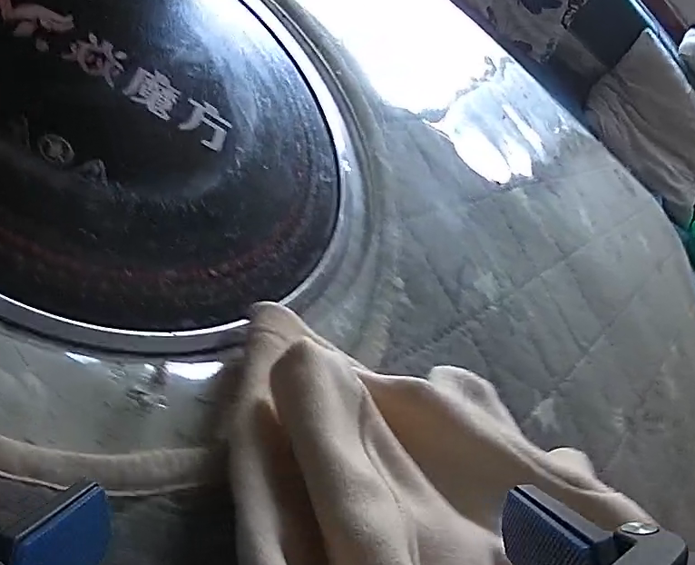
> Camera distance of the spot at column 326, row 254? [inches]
11 in
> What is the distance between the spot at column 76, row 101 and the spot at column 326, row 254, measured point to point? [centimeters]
11 cm
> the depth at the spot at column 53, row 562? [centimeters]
10 cm
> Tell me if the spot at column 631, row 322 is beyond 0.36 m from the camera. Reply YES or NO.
YES
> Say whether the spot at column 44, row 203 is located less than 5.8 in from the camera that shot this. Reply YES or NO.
NO
